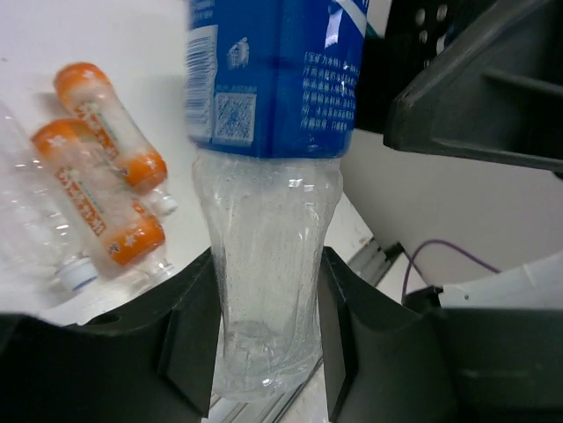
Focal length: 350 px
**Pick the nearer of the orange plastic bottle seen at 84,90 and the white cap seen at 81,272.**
white cap

